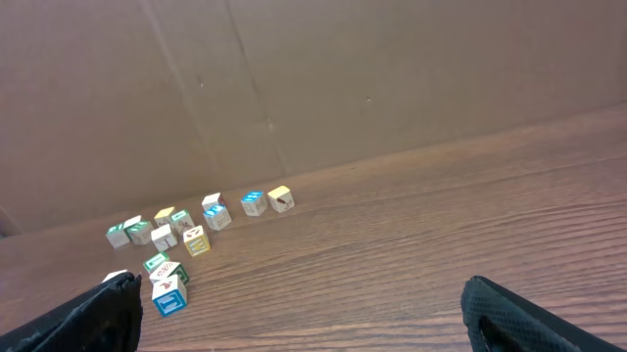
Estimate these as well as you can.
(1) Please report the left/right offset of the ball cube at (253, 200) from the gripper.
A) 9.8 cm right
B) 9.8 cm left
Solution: B
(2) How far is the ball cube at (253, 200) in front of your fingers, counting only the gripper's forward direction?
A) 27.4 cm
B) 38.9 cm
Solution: B
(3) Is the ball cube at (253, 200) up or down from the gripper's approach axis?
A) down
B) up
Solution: A
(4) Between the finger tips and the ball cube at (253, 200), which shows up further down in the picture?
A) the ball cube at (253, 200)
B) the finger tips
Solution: B
